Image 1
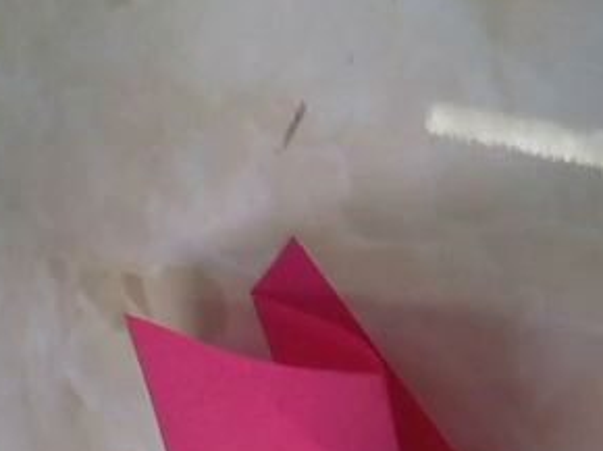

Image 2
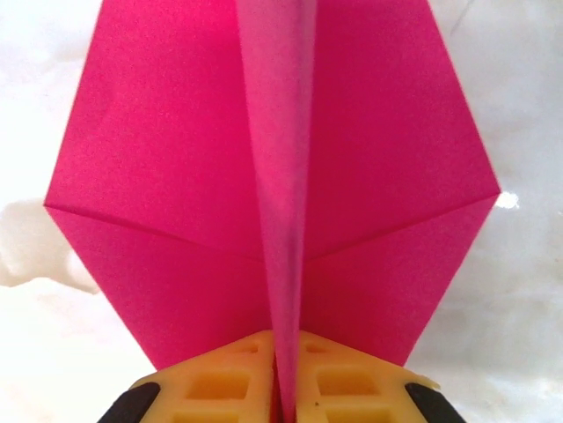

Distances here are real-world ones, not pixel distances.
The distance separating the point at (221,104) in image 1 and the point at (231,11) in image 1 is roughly 19 millimeters.
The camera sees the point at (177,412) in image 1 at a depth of 176 millimeters.
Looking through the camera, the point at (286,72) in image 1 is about 162 millimeters away.
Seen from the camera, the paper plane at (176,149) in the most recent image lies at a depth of 87 millimeters.
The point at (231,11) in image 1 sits 171 millimeters from the camera.
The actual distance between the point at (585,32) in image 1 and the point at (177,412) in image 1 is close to 110 millimeters.
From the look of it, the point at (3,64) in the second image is 88 millimeters from the camera.
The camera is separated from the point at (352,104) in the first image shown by 152 millimeters.
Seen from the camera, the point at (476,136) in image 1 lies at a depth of 135 millimeters.
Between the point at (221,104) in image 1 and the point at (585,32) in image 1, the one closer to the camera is the point at (585,32) in image 1.
